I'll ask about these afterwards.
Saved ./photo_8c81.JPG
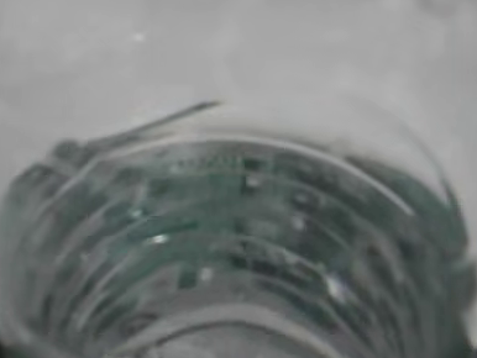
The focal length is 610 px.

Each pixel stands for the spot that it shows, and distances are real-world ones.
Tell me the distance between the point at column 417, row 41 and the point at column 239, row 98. ~6.0 in
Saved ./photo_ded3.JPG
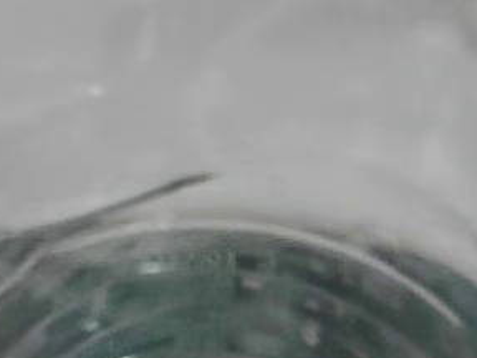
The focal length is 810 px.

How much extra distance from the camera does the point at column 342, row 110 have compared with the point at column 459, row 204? ~2.3 in
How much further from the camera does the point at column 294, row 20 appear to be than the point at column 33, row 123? ~4.0 in
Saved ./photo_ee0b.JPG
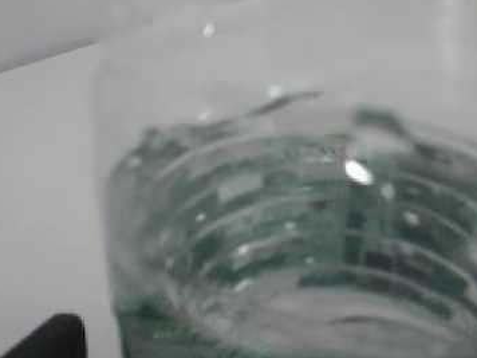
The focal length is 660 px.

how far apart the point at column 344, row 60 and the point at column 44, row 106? ~7.1 in
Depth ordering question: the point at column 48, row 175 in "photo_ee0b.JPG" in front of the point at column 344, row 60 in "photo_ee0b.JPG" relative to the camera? yes
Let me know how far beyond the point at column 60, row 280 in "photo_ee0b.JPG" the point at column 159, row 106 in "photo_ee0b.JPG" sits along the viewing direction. ~4.7 in
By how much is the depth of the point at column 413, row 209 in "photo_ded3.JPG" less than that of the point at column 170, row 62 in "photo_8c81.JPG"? 2.0 in
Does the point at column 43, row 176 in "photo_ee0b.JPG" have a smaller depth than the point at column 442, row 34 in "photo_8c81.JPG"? yes
